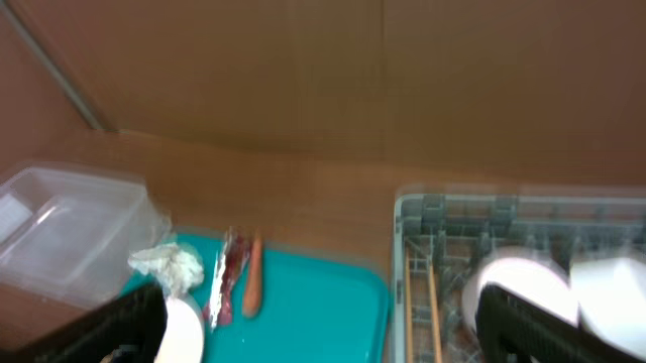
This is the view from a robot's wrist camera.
Input: How far is the surface at [142, 16] from where the picture was taken (centimetres)?
Output: 60.7 centimeters
Input: Quick one: the surface at [122, 71] or the surface at [137, 293], which is farther out from the camera?
Output: The surface at [122, 71]
Input: Who's farther from the camera here, the surface at [261, 128] or the surface at [223, 283]?
Output: The surface at [261, 128]
